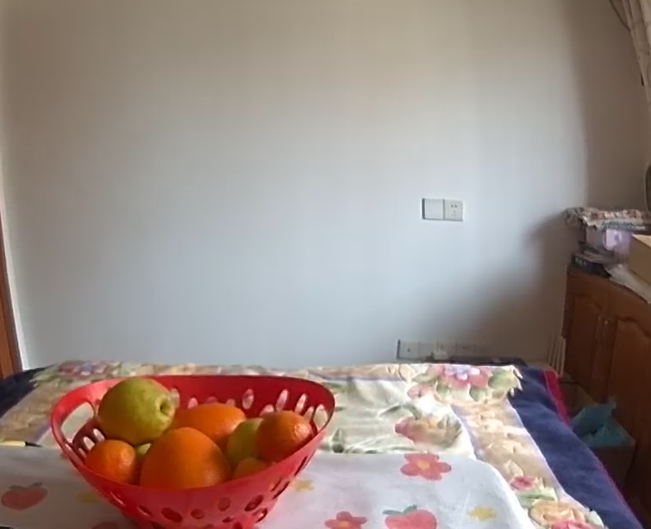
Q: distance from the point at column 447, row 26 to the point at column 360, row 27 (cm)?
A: About 36.0 cm apart.
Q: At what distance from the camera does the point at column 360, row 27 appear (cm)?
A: 207.0 cm.
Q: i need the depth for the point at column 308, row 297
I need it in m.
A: Looks like 2.256 m.
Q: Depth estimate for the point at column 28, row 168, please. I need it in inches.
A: Maybe 85.2 in.
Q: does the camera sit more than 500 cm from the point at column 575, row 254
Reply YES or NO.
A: NO
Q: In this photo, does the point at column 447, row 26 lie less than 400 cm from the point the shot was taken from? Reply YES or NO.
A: YES
